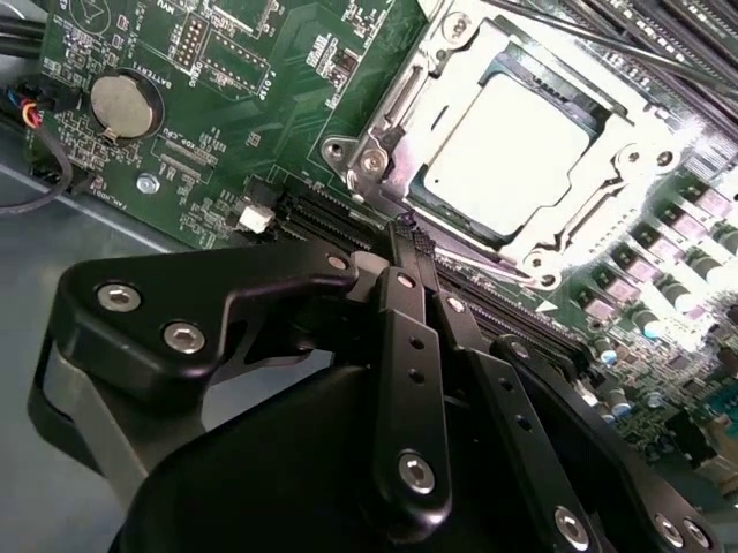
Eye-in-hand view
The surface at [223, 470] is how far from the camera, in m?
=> about 0.061 m
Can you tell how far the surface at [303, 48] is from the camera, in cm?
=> about 13.9 cm
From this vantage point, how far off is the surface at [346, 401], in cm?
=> about 8.3 cm
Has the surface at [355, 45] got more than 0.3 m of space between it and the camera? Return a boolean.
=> false
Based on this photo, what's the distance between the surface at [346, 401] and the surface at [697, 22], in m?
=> about 0.143 m
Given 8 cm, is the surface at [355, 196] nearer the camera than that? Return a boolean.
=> false
